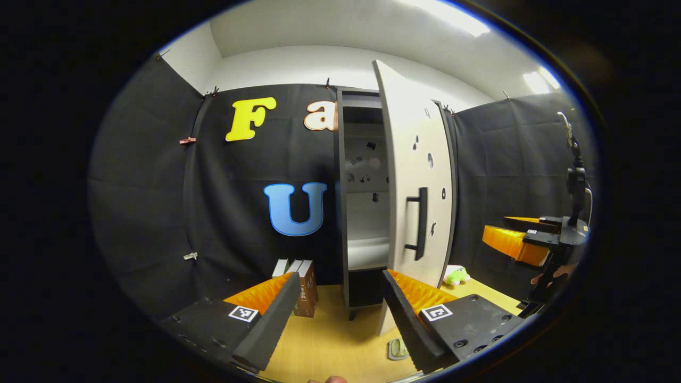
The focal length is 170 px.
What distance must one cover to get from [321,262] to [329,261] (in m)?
0.042

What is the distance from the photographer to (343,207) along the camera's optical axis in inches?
18.05

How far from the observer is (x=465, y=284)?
584 millimetres

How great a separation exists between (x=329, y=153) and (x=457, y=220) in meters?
1.025

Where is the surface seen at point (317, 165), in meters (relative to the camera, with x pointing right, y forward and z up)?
(-0.111, 0.865, 0.167)

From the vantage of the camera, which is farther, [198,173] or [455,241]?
[455,241]

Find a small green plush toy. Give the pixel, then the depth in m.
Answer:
(456, 275), 0.618 m

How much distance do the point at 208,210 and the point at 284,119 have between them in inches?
27.19

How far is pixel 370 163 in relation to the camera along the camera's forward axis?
30.82 inches

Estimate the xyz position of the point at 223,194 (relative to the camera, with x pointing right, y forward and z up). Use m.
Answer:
(-0.587, 0.727, -0.005)

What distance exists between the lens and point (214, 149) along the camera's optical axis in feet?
2.310

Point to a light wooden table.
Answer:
[330, 340]

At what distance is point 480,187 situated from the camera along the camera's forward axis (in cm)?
97.1

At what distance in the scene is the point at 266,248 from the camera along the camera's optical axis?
812mm

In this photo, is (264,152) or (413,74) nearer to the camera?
(264,152)

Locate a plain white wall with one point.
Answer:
[298, 66]

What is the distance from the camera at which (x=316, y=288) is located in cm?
66.1

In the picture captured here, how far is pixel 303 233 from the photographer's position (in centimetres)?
85.4

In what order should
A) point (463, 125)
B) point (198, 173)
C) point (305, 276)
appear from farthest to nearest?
point (463, 125) → point (198, 173) → point (305, 276)

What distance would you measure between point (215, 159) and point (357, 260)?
2.847 feet
